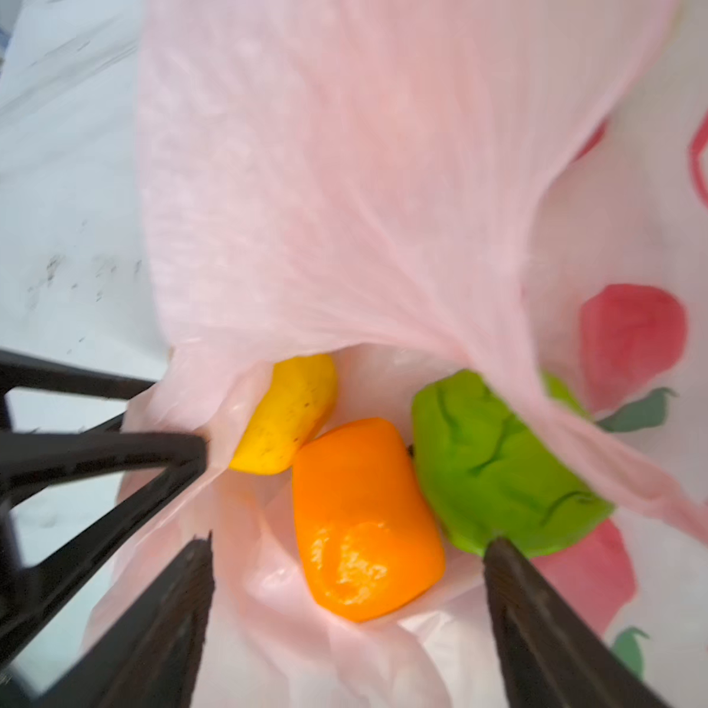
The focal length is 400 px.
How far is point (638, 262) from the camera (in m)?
0.174
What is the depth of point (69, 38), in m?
0.358
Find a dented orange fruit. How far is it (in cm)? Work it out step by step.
Location: (373, 556)
Edges: (298, 546), (422, 496)
Apparent size = sqrt((422 - 298)^2 + (546 - 496)^2) = 134 px
Physical size ≈ 4.9 cm
Distance from the camera = focal length * physical size / apparent size = 400 * 4.9 / 134 = 14.6 cm
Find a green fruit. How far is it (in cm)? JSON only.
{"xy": [498, 488], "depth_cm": 12.5}
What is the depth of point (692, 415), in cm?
16.1
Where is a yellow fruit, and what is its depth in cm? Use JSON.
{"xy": [294, 409], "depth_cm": 17.1}
